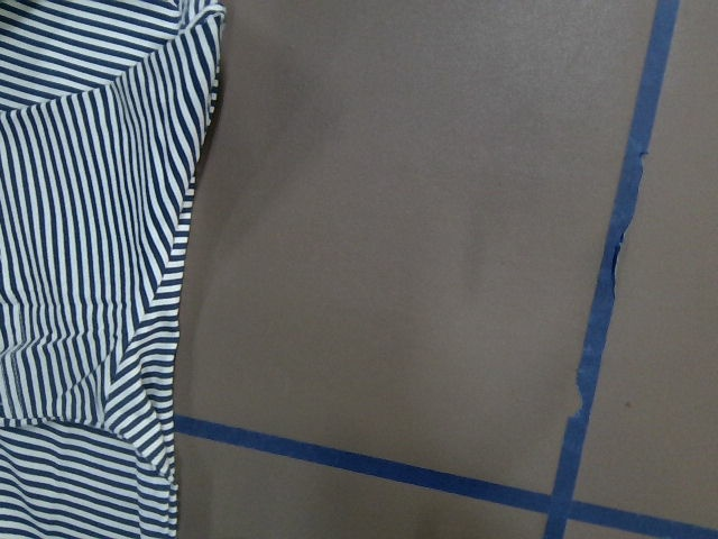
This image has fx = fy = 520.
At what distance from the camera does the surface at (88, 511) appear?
Approximately 27.5 cm.
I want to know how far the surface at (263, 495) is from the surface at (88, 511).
Approximately 9.5 cm.
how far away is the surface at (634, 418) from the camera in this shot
Approximately 25.2 cm.
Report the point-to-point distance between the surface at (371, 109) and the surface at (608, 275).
Approximately 14.2 cm.
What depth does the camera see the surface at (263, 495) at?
Approximately 27.1 cm.
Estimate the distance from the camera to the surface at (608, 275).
Approximately 25.1 cm.
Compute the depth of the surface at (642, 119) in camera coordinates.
Approximately 24.7 cm.
